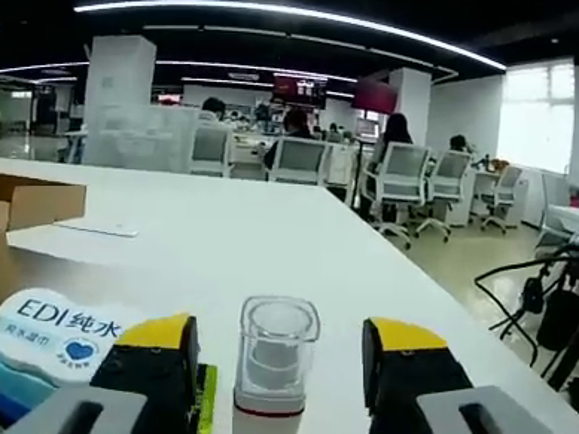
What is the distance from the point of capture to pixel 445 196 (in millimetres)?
2869

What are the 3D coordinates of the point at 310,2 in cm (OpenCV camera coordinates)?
(28.5, -245.9, 299.8)

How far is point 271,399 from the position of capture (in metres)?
0.104

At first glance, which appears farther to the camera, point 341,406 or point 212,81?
point 212,81

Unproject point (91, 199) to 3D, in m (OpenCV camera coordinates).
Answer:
(-0.434, -0.027, 0.592)

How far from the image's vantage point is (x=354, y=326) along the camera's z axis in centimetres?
31.3

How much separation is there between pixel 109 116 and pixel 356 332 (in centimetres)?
116.9

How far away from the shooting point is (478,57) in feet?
11.637

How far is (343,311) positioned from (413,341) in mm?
259

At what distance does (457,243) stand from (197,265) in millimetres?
3271

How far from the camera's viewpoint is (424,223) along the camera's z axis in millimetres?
3200

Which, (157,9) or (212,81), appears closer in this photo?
(157,9)

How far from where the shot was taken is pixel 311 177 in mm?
2674

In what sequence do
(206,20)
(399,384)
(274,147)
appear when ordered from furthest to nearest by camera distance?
(206,20)
(274,147)
(399,384)

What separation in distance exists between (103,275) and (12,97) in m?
5.600

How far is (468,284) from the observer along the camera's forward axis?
210.3 centimetres

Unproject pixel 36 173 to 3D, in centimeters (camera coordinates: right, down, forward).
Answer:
(-78.2, -11.1, 73.3)

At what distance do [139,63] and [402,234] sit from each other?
183.74 inches

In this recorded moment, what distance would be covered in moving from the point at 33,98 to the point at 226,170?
163.22 inches

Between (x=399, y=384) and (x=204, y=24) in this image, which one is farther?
(x=204, y=24)

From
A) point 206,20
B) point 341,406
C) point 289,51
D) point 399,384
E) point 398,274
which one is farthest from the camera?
point 289,51

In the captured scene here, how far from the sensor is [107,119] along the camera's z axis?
40.51 inches

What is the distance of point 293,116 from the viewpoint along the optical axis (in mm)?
2711
